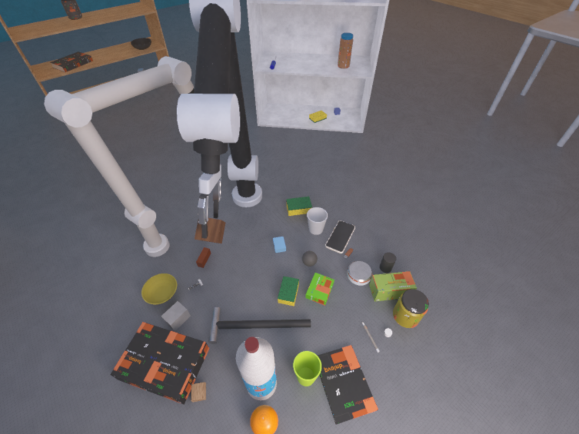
Check if the surface at <171, 317> is closer to camera than the block seen at <279, 244>. (Y/N)
Answer: Y
Estimate the camera's range to the surface at <181, 193>.
Answer: 143.0cm
What is the distance between the surface at <181, 193> and the cylinder seen at <387, 262>, measured point to point?
Answer: 93.6cm
